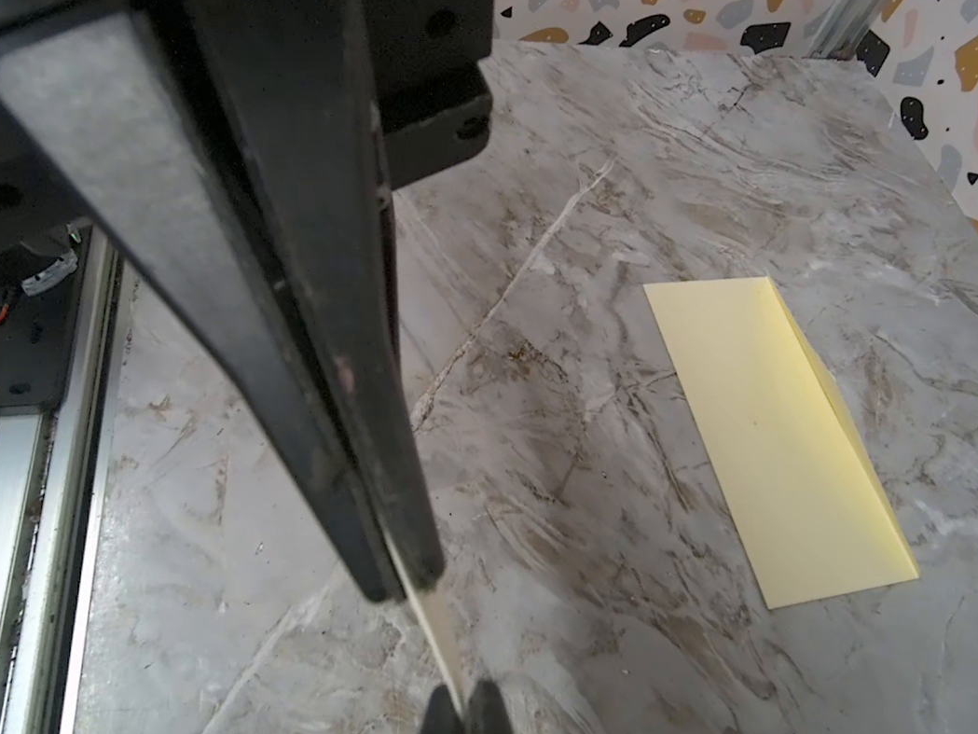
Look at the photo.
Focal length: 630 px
What is the forward (approach-axis) distance from the jaw tips to the pale yellow envelope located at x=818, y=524? Roughly is fine. 244 millimetres
Side of the pale yellow envelope with respect to the end effector: left or right? right
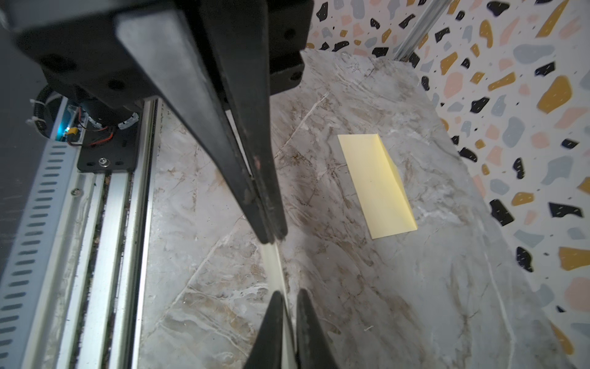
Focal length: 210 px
What is the forward (approach-axis) distance from the jaw tips to the pale yellow envelope? Roughly is fine. 329 millimetres
Side of the pale yellow envelope with respect to the end effector: left or right? right
